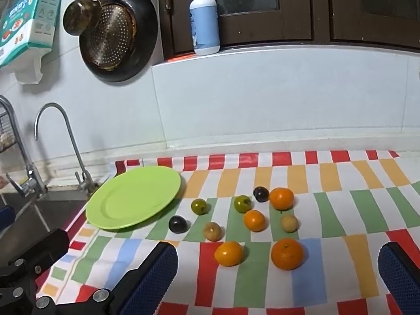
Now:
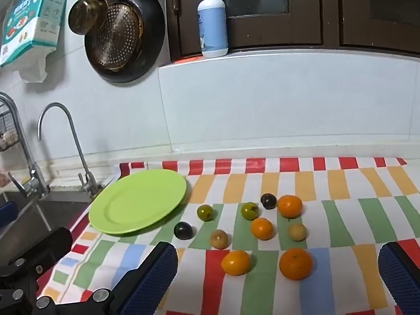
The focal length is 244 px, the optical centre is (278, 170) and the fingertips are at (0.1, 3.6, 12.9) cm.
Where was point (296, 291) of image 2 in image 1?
[289, 280]
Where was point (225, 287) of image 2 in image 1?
[219, 278]
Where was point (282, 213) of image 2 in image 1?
[274, 205]
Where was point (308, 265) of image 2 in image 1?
[299, 254]
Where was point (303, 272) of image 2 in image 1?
[295, 261]
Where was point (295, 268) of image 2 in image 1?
[286, 257]
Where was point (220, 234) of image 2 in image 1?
[214, 226]
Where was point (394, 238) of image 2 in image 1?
[386, 228]
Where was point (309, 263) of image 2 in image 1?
[301, 252]
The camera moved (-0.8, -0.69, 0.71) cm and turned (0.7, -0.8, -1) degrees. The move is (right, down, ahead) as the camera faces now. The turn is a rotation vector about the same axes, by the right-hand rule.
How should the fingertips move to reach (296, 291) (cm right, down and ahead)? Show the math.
Match in image 1: (289, 280)
Lens distortion: too large to triangulate
Estimated depth ~ 26.3 cm
Right of the camera ~ 2.2 cm
Down from the camera ~ 14.2 cm
Offset = (right, down, depth) - fingertips = (2.2, 14.2, 26.3) - (0.1, 3.6, 12.9) = (2.1, 10.6, 13.4) cm
Between the fingers? no
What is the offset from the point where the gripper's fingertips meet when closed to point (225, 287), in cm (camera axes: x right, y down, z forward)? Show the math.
Match in image 1: (219, 278)
Lens distortion: too large to triangulate
Estimated depth ~ 26.8 cm
Right of the camera ~ -6.4 cm
Down from the camera ~ 14.2 cm
Offset = (right, down, depth) - fingertips = (-6.4, 14.2, 26.8) - (0.1, 3.6, 12.9) = (-6.5, 10.6, 13.9) cm
Between the fingers? no
